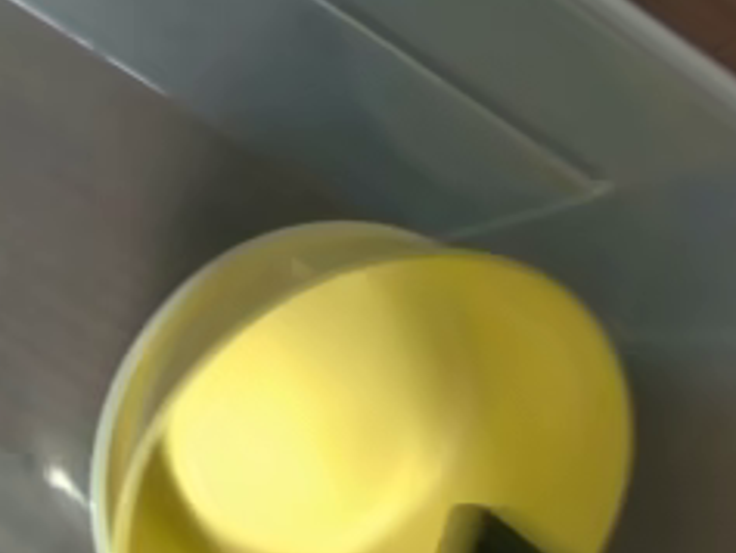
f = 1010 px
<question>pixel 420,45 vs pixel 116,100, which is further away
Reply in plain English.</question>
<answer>Pixel 116,100 is the farther one.</answer>
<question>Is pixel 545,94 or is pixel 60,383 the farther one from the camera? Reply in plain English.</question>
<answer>Pixel 60,383, I'd say.</answer>
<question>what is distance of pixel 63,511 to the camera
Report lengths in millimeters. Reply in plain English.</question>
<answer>It's about 266 millimetres away.</answer>
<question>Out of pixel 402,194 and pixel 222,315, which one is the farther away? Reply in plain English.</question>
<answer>I think pixel 402,194.</answer>
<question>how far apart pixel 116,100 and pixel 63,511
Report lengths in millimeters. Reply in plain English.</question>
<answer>The distance is about 114 millimetres.</answer>
